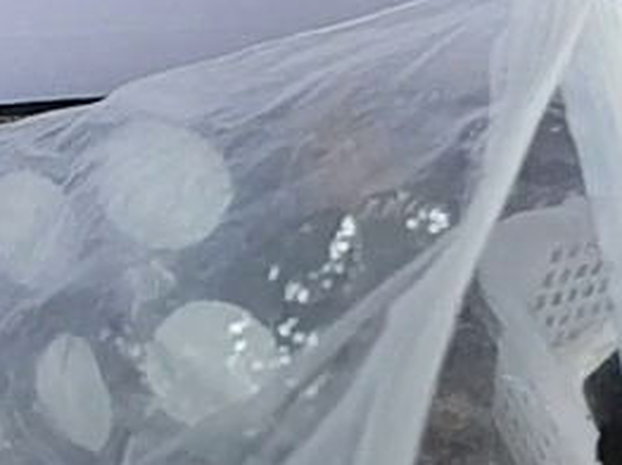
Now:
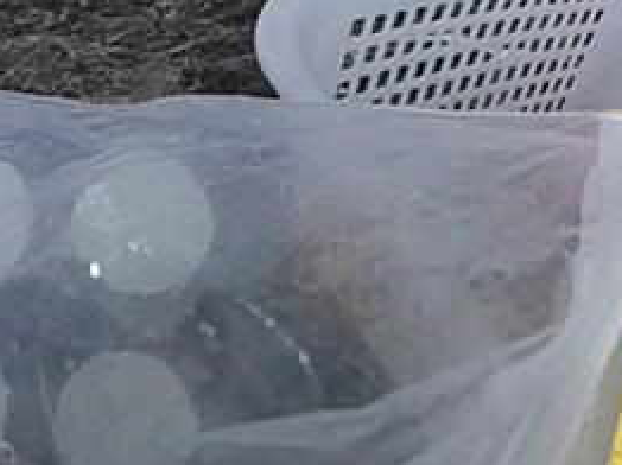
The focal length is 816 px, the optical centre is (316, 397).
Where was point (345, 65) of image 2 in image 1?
[544, 285]
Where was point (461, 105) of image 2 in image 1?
out of view
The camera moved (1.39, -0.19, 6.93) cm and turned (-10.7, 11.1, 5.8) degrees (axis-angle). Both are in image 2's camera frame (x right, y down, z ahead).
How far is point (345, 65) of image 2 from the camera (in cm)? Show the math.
Match in image 1: (544, 285)
Lens distortion: too large to triangulate
Depth: about 28.8 cm
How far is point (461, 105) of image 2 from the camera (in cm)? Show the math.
Match in image 1: out of view, so can't triangulate
Depth: about 35.2 cm
